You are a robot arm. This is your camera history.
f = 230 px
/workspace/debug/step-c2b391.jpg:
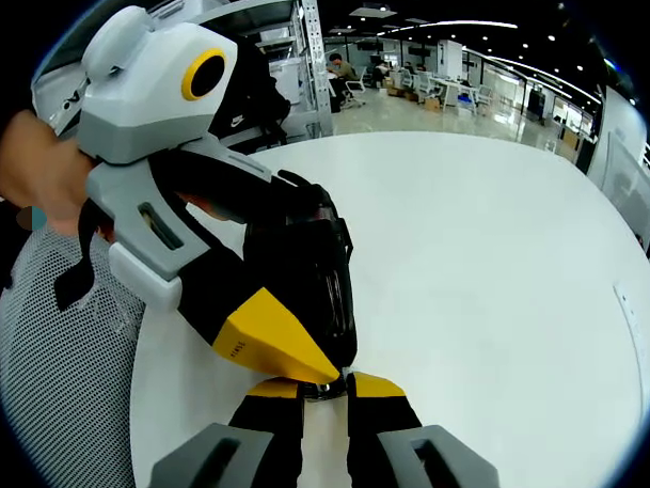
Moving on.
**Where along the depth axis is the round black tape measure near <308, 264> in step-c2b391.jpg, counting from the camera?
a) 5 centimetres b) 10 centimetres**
b

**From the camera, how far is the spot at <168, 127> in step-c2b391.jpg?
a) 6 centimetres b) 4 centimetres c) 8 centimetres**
c

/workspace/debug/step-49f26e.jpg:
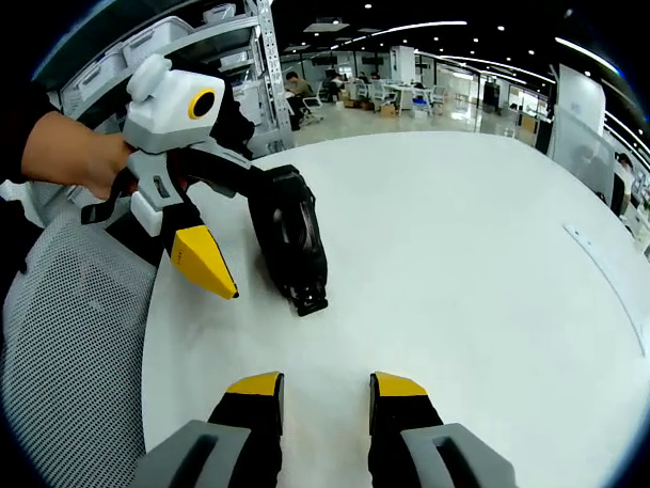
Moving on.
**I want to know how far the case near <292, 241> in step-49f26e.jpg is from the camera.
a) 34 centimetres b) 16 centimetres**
b

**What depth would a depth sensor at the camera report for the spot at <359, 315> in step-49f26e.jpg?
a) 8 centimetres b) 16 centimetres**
b

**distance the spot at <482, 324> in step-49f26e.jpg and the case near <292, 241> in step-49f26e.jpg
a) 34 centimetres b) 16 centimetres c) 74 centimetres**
b

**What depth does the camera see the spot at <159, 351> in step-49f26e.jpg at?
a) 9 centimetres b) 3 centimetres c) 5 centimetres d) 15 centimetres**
d

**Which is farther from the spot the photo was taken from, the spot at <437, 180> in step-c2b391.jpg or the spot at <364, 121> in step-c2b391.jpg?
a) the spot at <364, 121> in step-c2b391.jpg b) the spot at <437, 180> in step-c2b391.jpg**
a

